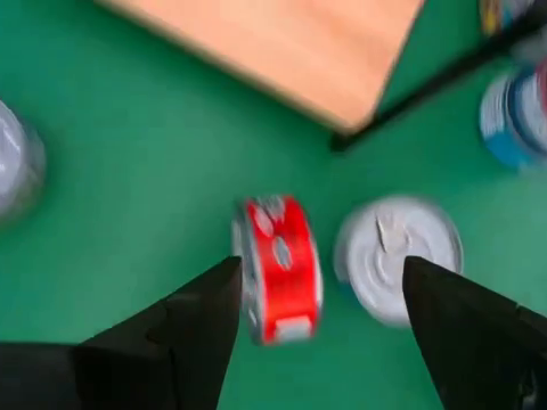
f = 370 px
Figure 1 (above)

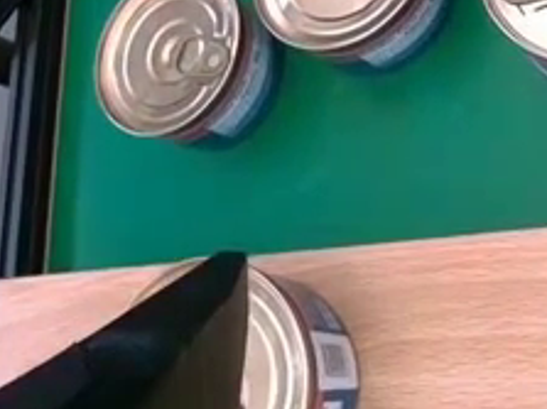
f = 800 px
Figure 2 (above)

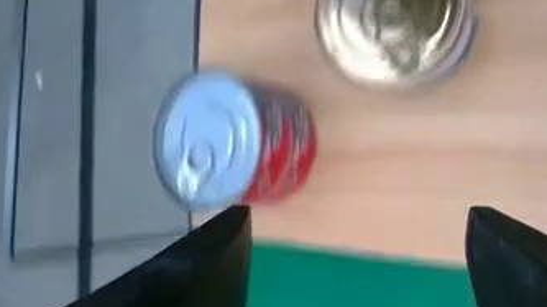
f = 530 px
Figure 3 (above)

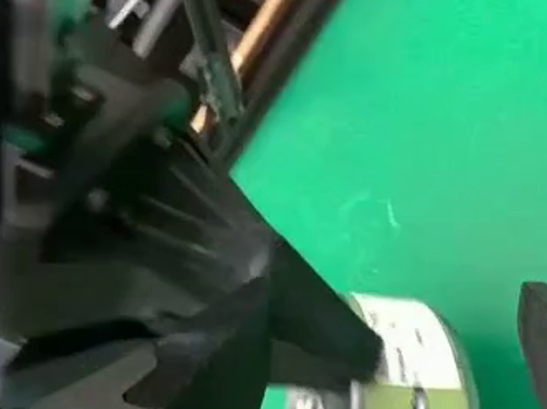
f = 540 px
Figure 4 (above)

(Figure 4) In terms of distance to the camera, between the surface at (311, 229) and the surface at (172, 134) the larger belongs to the surface at (311, 229).
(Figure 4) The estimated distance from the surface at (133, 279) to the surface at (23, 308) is 2.2 cm.
